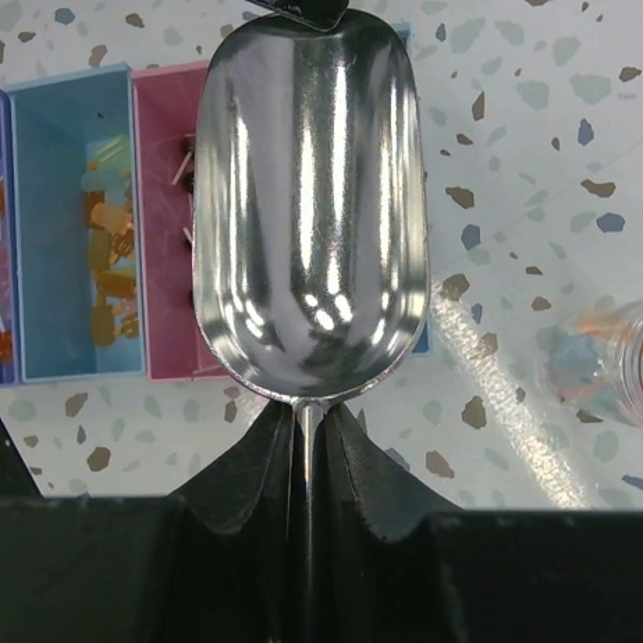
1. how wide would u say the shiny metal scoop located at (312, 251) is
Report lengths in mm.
About 55 millimetres
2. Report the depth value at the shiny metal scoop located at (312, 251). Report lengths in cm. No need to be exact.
About 12 centimetres
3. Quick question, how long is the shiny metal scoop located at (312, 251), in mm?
About 87 millimetres
